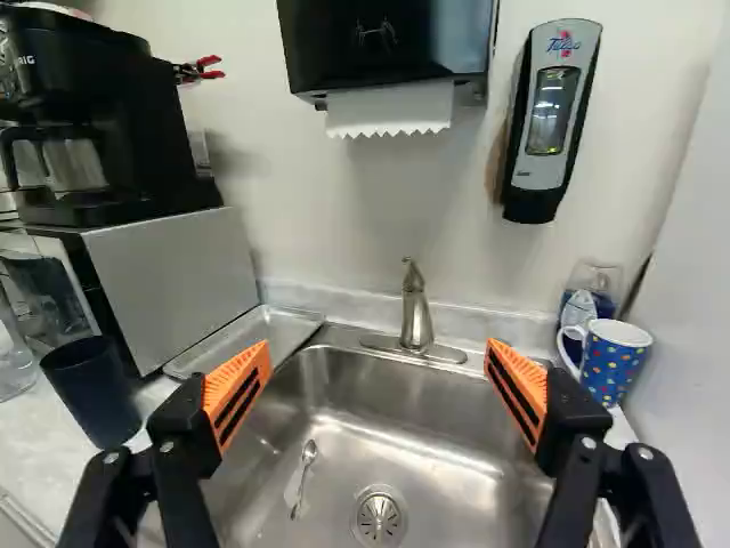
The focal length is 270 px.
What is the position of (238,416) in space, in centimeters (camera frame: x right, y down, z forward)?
(-7.1, 6.9, 14.1)

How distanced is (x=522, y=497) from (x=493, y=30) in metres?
0.726

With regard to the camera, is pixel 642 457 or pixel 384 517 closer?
pixel 642 457

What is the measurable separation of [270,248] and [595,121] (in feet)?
2.592

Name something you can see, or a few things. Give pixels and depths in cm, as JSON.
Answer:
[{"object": "sink", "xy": [427, 474], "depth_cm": 56.8}]

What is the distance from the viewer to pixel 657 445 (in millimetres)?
378

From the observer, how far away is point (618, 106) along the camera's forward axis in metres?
0.438

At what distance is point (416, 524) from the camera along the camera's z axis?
496mm

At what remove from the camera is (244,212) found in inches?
30.85

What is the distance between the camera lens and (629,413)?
0.454 m

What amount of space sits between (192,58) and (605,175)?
0.955 metres

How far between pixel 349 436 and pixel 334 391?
11.0 cm

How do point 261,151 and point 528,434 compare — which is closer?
point 528,434

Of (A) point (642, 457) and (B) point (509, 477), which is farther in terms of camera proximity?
(B) point (509, 477)

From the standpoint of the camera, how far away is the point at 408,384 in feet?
2.021

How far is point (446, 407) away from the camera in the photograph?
0.594 m

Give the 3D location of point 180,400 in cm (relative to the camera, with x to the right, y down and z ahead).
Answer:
(-8.2, 4.9, 11.4)

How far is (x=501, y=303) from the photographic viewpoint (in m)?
0.646
